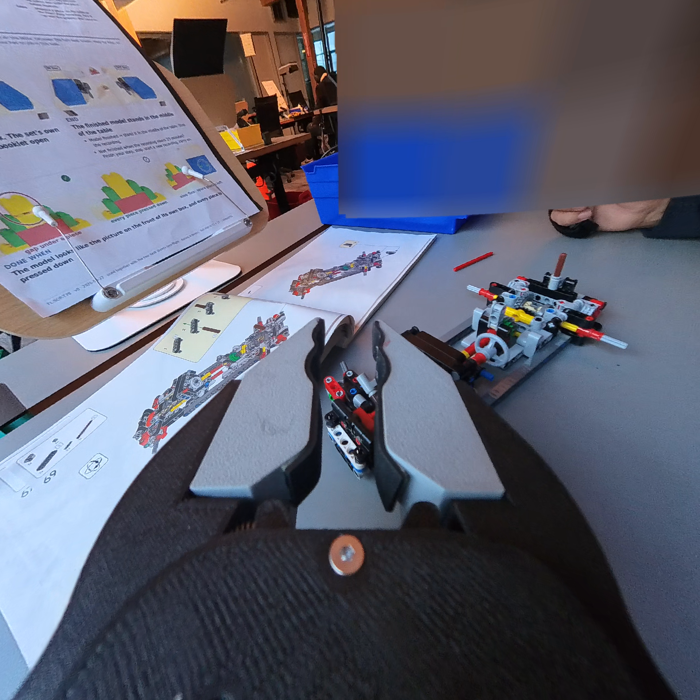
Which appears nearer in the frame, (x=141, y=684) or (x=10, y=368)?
(x=141, y=684)

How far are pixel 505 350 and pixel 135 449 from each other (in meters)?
0.267

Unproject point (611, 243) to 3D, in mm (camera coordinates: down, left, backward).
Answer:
(-127, -314, -352)

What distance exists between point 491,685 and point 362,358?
0.233 metres

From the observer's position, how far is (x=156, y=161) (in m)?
0.346

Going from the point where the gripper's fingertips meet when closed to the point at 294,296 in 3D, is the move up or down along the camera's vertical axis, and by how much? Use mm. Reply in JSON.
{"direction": "up", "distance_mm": 52}

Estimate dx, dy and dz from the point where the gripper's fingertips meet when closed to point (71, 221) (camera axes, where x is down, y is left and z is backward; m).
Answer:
(-0.107, 0.265, -0.127)

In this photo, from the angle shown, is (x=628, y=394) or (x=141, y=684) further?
(x=628, y=394)

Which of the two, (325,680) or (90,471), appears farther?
(90,471)

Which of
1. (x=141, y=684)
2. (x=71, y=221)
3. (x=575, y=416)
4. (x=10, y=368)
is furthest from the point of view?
(x=10, y=368)

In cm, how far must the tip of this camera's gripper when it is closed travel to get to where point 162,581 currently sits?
12.1

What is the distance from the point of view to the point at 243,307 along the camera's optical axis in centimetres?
31.3

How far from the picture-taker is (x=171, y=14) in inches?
191.76

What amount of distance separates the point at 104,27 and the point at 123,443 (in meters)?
0.475

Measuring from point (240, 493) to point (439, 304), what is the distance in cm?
28.8

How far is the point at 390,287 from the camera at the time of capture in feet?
1.126

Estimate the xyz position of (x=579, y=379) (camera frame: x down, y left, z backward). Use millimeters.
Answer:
(22, -167, -214)

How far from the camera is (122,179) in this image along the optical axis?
31.6 centimetres

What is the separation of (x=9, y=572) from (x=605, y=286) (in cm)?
50.5

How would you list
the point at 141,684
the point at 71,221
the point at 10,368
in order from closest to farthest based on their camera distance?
the point at 141,684 → the point at 71,221 → the point at 10,368

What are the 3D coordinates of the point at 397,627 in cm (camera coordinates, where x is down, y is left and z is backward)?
(4.0, -0.7, -4.2)

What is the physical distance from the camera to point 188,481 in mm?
65

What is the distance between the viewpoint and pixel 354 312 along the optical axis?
1.047 ft

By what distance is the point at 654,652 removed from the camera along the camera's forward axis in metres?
0.114

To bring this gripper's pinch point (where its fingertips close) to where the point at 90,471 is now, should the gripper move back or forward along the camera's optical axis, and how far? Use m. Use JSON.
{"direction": "forward", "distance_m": 0.060}

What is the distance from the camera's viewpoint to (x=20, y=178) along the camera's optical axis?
261 millimetres

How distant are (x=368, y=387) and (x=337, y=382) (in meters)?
0.039
